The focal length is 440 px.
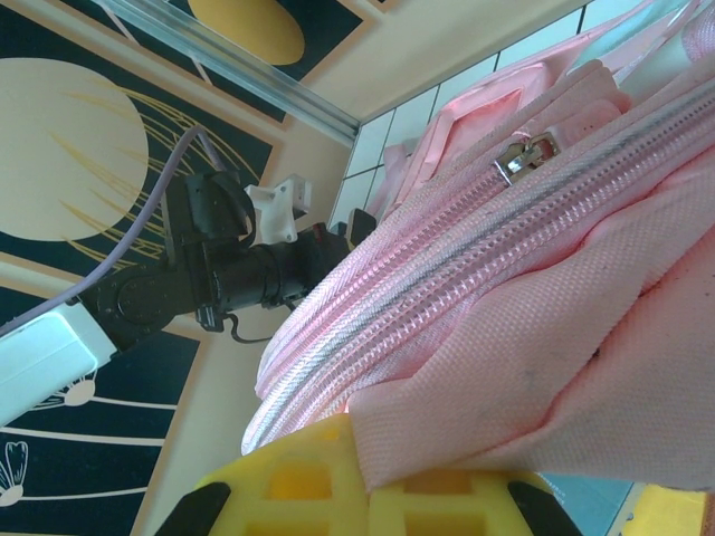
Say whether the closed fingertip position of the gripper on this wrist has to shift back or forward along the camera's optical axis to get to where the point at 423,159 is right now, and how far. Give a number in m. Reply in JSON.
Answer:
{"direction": "forward", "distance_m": 0.289}

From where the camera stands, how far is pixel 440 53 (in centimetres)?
56.4

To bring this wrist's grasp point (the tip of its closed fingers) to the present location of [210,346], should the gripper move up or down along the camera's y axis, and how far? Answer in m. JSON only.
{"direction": "down", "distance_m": 0.084}

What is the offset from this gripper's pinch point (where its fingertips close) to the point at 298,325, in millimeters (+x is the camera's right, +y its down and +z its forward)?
(-15, -23, 4)

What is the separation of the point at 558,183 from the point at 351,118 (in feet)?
2.518

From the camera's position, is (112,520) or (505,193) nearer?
(505,193)

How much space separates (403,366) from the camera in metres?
0.081

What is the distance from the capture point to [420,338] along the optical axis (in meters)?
0.080

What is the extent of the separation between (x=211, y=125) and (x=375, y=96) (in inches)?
10.58

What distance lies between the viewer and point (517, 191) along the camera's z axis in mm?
78

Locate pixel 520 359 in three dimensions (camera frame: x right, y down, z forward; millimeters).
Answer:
(24, 13, 65)

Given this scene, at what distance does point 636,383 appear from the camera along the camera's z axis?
6.5 cm

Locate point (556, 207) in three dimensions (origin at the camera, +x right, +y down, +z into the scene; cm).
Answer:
(3.4, -1.1, 7.5)

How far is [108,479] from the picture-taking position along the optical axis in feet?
2.094

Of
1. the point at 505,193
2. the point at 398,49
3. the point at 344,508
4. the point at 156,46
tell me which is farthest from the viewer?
the point at 156,46

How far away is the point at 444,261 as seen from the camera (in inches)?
3.08

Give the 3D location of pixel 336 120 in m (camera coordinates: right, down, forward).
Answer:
(-0.036, -0.274, 0.790)

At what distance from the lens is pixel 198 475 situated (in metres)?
0.695

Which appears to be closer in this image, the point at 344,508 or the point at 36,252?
the point at 344,508

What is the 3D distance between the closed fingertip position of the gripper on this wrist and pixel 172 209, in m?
0.330

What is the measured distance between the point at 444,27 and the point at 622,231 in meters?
0.538

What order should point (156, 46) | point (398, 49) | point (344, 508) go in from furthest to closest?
point (156, 46) > point (398, 49) > point (344, 508)

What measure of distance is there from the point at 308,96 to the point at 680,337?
30.31 inches

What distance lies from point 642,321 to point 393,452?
0.044m

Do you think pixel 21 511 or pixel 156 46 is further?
pixel 156 46

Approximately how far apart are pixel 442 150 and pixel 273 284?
0.196 m

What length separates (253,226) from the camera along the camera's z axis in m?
0.407
